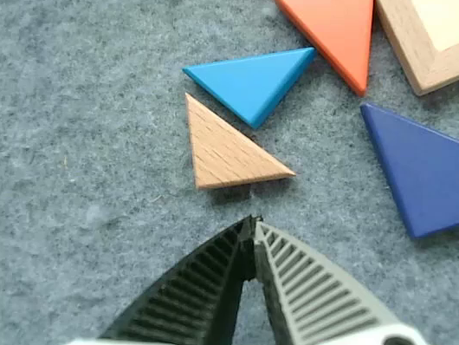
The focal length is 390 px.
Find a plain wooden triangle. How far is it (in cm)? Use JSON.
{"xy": [225, 148], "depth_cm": 13.3}
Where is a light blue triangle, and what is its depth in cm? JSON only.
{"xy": [252, 81], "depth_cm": 13.4}
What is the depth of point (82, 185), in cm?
15.1
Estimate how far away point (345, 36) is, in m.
0.13
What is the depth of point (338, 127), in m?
0.14
